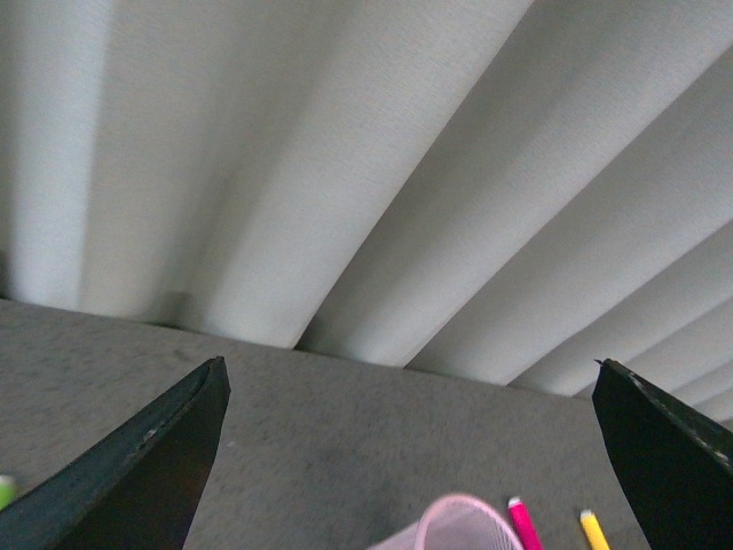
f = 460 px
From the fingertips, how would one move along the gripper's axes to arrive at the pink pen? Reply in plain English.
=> That's 13.9cm right, 34.2cm down and 19.2cm forward.
